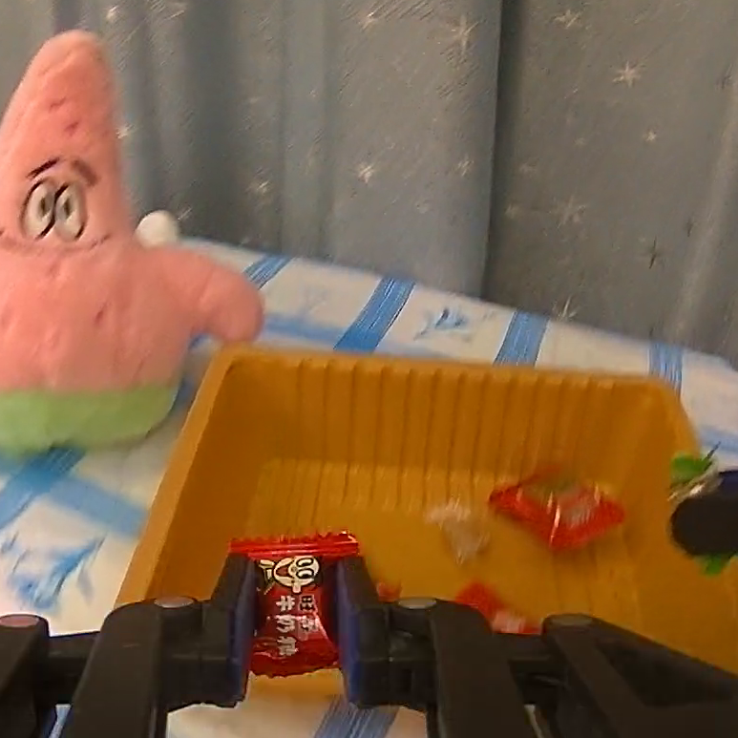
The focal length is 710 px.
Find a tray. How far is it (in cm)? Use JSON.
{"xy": [288, 441], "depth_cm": 42.6}
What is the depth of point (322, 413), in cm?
41.7
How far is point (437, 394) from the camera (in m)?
0.402
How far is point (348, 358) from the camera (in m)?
0.407
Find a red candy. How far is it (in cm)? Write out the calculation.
Location: (294, 639)
Edges: (294, 537), (302, 674)
Apparent size = √((302 − 294)² + (674 − 537)²) = 137 px
Actual size ≈ 3.0 cm
Depth = focal length × actual size / apparent size = 710 × 3.0 / 137 = 15.5 cm
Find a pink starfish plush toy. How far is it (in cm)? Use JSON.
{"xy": [55, 328], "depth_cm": 35.6}
